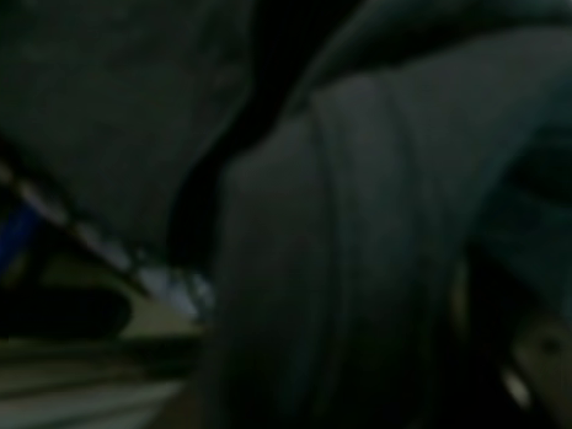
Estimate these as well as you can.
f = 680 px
Need the farther of pixel (x=86, y=165) and pixel (x=3, y=422) from the camera.

pixel (x=3, y=422)

Between pixel (x=92, y=161) and pixel (x=123, y=395), which is at greater depth?

pixel (x=123, y=395)

From where this photo was taken, how far away is pixel (x=21, y=365)?

39.1 cm

